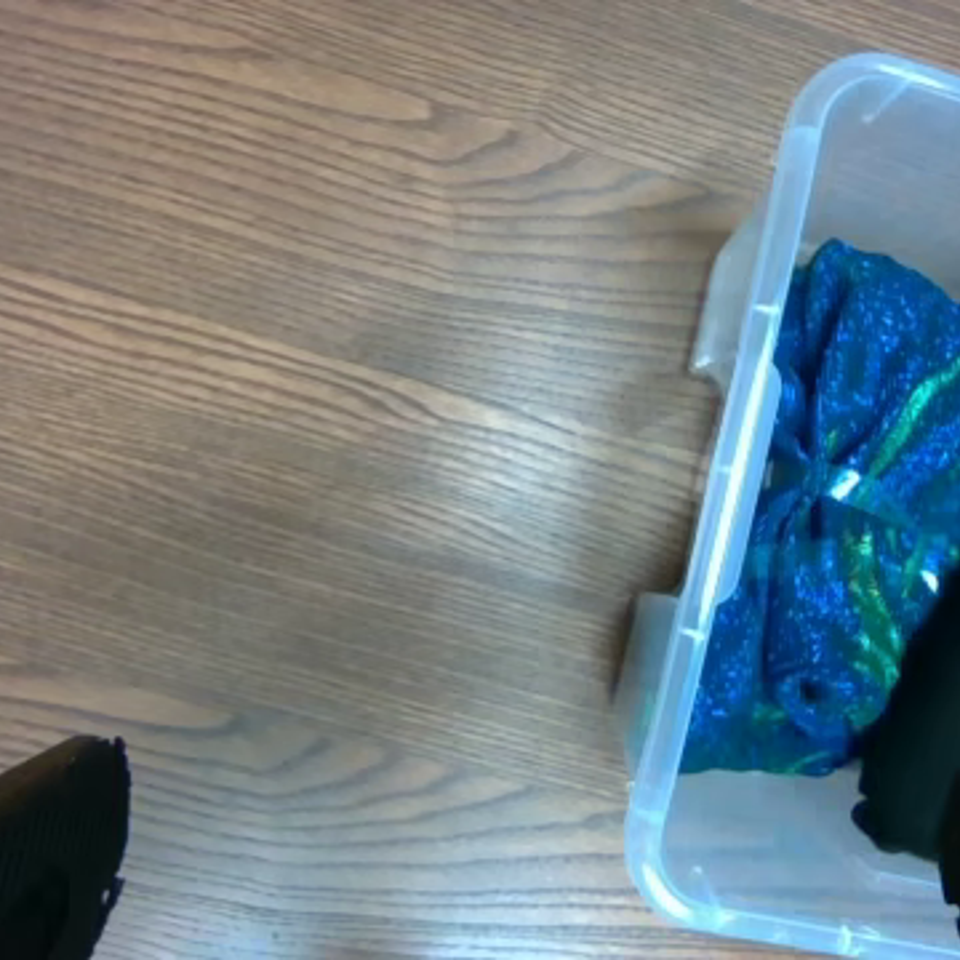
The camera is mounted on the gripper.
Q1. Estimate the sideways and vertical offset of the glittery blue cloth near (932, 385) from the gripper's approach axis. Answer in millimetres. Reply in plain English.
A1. The alignment correction needed for the glittery blue cloth near (932, 385) in the gripper's own frame is 151 millimetres to the right and 41 millimetres down.

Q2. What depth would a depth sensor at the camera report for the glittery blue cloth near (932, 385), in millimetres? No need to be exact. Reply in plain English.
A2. The camera is 335 millimetres from the glittery blue cloth.

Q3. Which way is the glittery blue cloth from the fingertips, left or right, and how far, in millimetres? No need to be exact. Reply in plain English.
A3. Something like 151 millimetres to the right.

